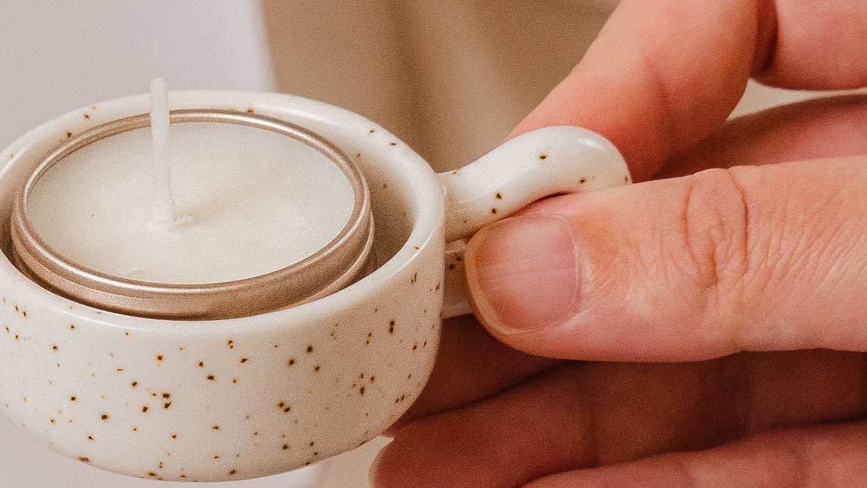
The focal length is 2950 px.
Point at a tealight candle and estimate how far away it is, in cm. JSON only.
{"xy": [193, 214], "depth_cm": 33.8}
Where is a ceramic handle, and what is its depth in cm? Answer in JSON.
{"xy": [520, 188], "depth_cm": 35.1}
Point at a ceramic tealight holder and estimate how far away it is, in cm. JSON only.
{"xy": [251, 353], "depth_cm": 31.9}
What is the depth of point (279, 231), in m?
0.335
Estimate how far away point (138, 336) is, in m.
0.318
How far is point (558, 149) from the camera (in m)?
0.351
